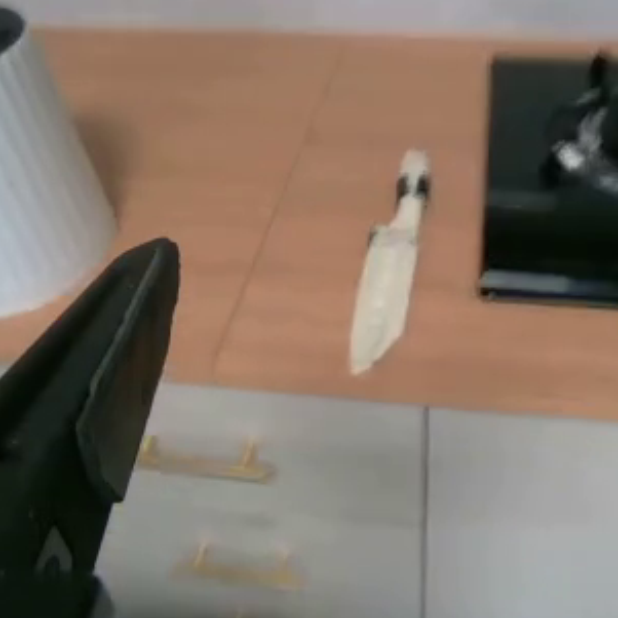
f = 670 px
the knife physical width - 4.3 cm
